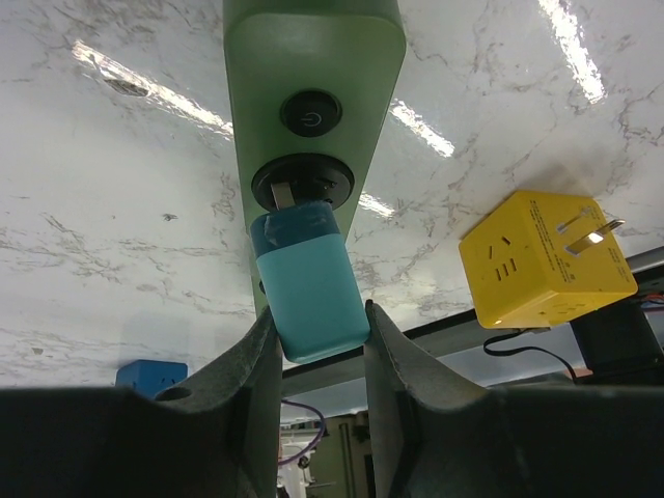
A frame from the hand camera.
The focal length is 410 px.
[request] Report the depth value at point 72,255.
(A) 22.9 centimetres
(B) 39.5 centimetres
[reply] (A)
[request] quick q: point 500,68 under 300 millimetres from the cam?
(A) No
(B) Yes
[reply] (B)
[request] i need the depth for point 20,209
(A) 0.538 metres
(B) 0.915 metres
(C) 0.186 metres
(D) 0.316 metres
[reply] (C)
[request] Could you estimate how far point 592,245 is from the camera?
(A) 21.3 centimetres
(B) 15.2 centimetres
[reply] (A)
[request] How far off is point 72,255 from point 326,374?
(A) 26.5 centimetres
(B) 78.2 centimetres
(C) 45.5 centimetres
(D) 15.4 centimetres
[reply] (C)
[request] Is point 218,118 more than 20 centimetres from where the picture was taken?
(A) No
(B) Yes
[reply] (A)
